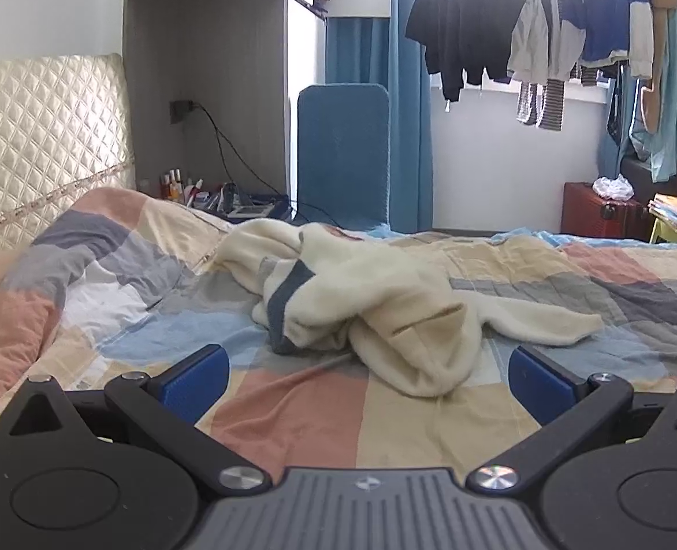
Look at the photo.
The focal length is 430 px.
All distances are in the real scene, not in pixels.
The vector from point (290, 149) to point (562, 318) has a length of 1.24 metres.
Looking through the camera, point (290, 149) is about 1.59 metres away.
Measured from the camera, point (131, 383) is 0.09 metres away.
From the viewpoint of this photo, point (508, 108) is 2.15 metres away.
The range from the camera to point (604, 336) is 0.58 metres.
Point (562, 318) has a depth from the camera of 0.61 metres.
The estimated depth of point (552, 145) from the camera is 2.20 metres.
